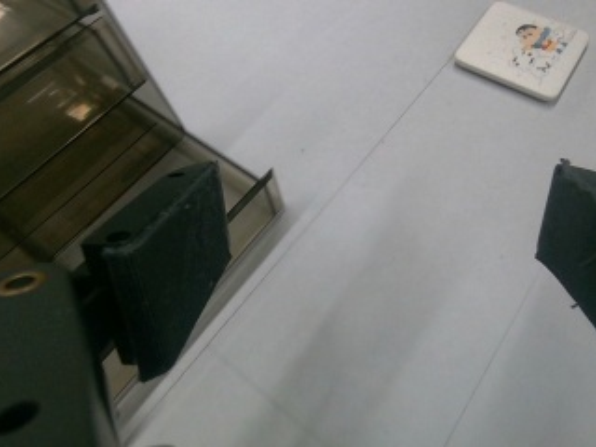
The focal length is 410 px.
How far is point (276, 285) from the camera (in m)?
0.17
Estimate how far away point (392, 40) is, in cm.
22.9
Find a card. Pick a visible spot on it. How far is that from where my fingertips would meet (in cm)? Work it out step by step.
Where the fingertips would meet: pixel (375, 206), depth ≈ 10.8 cm
Card: pixel (522, 49), depth ≈ 22.1 cm
Forward = object depth - fingertip depth = 22.1 - 10.8 = 11.3 cm
Right of the fingertips ≈ 8.6 cm
Down from the fingertips ≈ -9.2 cm
Straight-line distance = √(forward² + right² + down²) = √(11.3² + 8.6² + (-9.2)²) = 16.9 cm
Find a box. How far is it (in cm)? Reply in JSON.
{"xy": [47, 140], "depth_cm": 15.2}
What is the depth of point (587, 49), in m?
0.22
